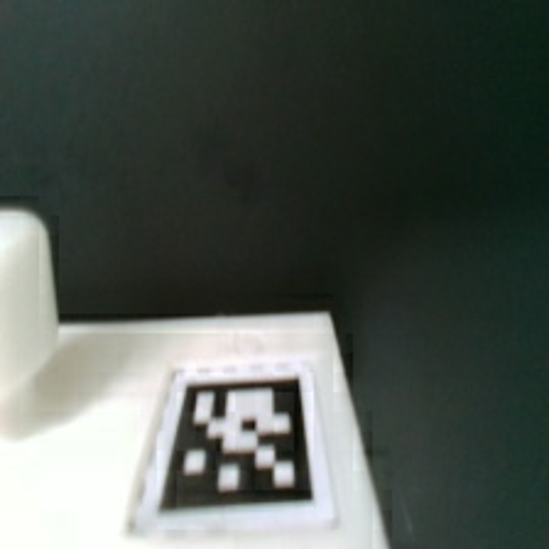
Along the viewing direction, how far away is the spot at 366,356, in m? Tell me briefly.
Depth: 0.098 metres.
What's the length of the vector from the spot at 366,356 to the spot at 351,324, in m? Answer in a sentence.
I get 0.006 metres.
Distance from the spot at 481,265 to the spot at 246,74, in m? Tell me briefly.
Straight line: 0.063 metres.
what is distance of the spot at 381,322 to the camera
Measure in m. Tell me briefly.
Depth: 0.097 metres.
